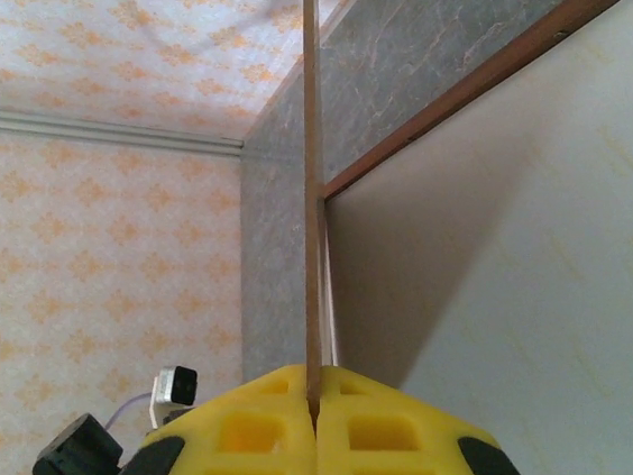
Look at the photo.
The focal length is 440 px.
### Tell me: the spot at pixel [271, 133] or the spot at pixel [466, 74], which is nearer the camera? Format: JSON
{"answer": "spot at pixel [466, 74]"}

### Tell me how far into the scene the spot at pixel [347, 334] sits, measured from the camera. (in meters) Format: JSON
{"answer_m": 0.463}

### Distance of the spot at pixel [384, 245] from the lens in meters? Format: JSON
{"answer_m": 0.402}

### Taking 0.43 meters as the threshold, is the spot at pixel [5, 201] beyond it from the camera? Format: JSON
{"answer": true}

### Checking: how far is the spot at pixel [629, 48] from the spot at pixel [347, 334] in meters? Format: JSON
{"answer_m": 0.341}

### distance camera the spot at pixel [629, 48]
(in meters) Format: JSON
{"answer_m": 0.209}

